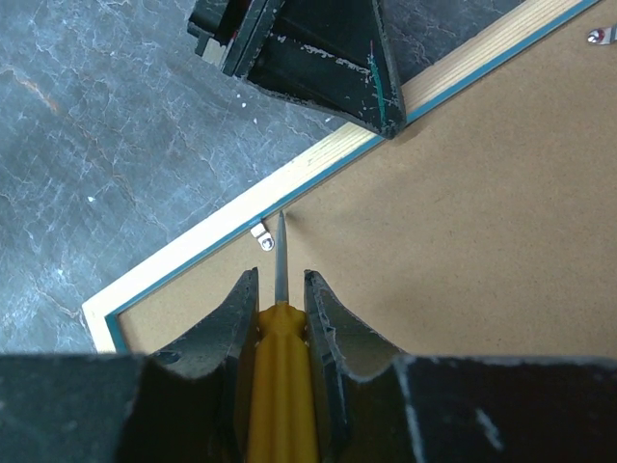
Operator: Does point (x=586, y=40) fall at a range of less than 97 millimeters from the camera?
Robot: no
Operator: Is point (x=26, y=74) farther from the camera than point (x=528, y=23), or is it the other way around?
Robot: point (x=26, y=74)
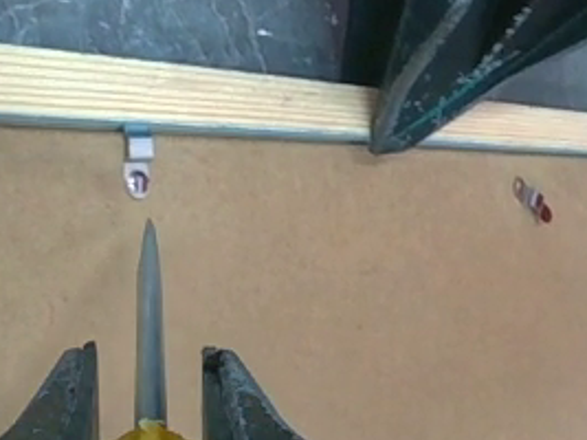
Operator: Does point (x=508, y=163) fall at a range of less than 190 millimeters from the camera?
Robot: no
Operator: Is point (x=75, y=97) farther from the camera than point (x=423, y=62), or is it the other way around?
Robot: point (x=423, y=62)
